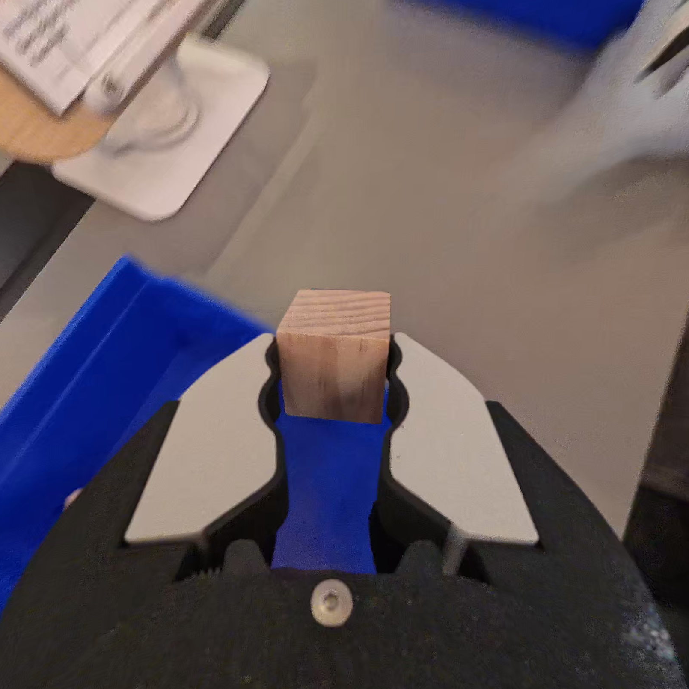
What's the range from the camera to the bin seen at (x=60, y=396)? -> 22.9 cm
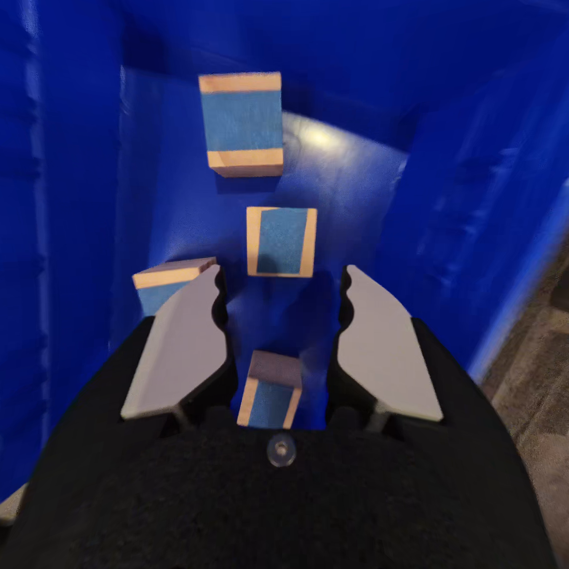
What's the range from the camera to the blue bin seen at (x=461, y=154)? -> 11.5 cm
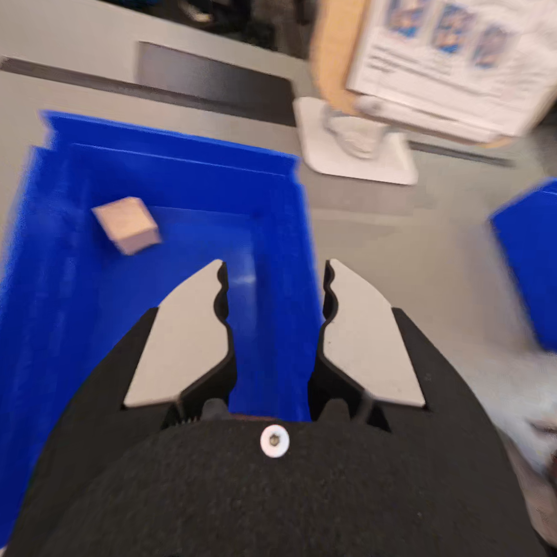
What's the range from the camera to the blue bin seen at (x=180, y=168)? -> 24.0 cm
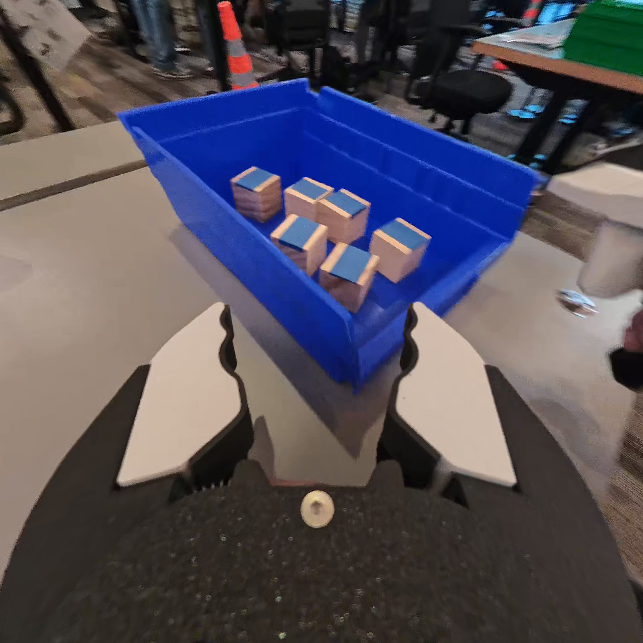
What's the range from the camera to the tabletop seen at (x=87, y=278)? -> 25.7 cm
